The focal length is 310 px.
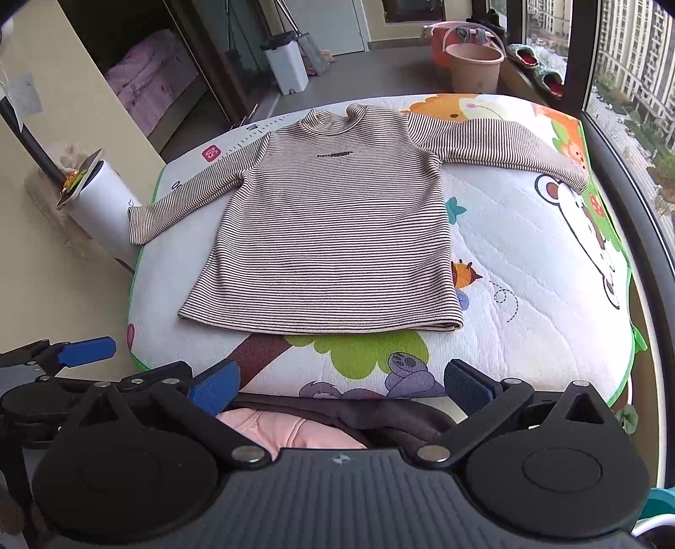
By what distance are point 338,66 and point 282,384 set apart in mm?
2185

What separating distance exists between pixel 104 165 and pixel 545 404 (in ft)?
2.211

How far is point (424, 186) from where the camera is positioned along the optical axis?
1.305 ft

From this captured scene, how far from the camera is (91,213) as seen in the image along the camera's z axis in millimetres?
445

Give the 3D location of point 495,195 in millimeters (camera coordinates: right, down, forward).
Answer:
(201, -119, 365)

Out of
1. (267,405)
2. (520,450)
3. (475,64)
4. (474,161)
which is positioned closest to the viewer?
(520,450)

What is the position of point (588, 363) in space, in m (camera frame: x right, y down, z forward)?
(0.256, 0.079, 0.244)

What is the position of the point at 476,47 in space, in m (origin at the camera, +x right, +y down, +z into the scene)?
(0.670, -1.194, 1.122)

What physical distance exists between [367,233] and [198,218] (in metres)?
0.289

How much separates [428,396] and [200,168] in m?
0.569

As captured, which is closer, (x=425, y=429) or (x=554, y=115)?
(x=425, y=429)

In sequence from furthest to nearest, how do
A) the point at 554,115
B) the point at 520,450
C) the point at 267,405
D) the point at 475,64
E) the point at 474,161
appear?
the point at 475,64 > the point at 554,115 > the point at 474,161 > the point at 267,405 > the point at 520,450

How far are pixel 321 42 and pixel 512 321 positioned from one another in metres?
2.380

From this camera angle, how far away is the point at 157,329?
1.273ft

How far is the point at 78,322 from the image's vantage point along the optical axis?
55.1cm

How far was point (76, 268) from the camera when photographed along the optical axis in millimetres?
557

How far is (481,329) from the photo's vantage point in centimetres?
28.8

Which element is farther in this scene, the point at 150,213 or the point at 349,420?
the point at 150,213

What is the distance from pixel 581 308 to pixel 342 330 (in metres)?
0.266

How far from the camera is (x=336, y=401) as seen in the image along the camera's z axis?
0.309 m

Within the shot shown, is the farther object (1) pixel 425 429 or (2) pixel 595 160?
(2) pixel 595 160

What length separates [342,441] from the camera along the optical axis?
29.6 centimetres

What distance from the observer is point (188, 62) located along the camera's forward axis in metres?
1.657
